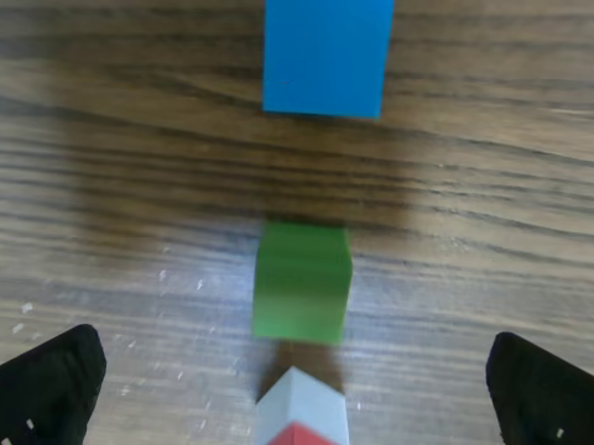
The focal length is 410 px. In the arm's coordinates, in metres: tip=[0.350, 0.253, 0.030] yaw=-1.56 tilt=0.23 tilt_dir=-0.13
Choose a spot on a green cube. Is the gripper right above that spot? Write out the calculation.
Green cube: pixel (301, 281)
Going straight down, the gripper lands at: (298, 311)
Offset right in the picture ≈ 0.001 m
Offset up in the picture ≈ 0.009 m
Picture right, in the arm's axes = (cos(yaw), sin(yaw)) = (cos(-1.56), sin(-1.56)) = (0.011, -1.000)
Picture up, in the arm's axes = (-sin(yaw), cos(yaw)) = (1.000, 0.011)
Move = offset right × picture right + offset up × picture up = 0.001 × (0.011, -1.000) + 0.009 × (1.000, 0.011) = (0.009, -0.001) m
Goal = tip + move = (0.350, 0.253) + (0.009, -0.001) = (0.359, 0.252) m
Distance to move = √(0.009² + (-0.001)²) = 0.009 m
Lined up (within 0.02 m)? 0.009 < 0.02, so yes
